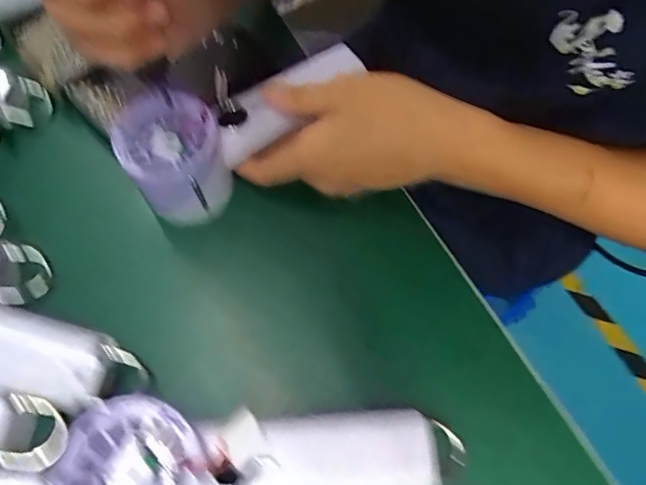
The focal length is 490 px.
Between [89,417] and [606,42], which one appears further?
[606,42]

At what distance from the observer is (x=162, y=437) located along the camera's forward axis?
0.781 ft

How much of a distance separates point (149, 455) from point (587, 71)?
0.30 m

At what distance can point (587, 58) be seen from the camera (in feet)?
0.88

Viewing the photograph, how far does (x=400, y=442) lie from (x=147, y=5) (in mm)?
257

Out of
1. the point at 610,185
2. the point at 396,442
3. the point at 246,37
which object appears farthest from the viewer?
the point at 246,37

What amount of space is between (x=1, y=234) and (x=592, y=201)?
381mm

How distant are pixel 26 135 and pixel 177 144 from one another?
0.479ft

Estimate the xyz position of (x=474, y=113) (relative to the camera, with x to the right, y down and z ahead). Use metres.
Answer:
(0.089, -0.076, 0.290)

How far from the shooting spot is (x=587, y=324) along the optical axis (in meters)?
1.03

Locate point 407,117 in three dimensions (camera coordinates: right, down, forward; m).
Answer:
(0.051, -0.076, 0.298)

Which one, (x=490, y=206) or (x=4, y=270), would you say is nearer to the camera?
(x=4, y=270)

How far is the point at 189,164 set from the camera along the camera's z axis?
12.13 inches

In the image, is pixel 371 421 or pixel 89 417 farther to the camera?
pixel 371 421

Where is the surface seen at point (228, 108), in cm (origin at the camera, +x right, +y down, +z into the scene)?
(-6.5, -9.1, 33.7)

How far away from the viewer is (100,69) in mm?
375

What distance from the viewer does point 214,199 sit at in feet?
1.10

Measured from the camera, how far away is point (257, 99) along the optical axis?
330 millimetres

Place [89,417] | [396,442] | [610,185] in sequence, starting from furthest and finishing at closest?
[610,185]
[396,442]
[89,417]

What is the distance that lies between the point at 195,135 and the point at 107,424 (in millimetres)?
177

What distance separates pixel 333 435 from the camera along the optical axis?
0.848 ft

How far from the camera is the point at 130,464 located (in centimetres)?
23.5
